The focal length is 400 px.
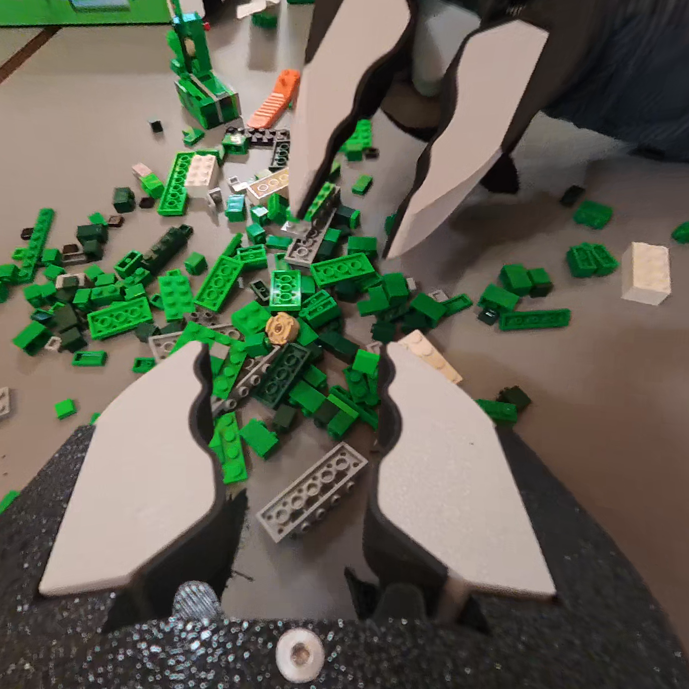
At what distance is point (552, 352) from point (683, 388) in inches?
2.13

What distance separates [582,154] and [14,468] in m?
0.376

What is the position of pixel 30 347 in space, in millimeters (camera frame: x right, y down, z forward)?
(-167, 2, 194)

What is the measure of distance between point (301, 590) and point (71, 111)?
1.328 feet

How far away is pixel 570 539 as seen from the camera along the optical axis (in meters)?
0.071

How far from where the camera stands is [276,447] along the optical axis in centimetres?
17.1

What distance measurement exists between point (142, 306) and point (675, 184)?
32.4 centimetres

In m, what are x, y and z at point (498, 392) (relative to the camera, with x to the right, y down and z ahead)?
(0.069, 0.023, 0.195)

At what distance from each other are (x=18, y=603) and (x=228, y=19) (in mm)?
527

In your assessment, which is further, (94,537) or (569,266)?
(569,266)

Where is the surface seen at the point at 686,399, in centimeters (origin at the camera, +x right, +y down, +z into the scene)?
(14.8, 2.6, 19.7)

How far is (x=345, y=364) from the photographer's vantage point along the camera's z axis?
0.200m

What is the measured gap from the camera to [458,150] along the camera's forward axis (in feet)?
0.546

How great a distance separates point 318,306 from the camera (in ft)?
0.674

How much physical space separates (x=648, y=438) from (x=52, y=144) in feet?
1.388

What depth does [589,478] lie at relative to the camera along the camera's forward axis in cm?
17.4

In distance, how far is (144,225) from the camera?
25.3 cm

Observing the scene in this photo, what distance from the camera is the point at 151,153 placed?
0.297 metres

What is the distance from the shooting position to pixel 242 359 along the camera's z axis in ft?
0.613
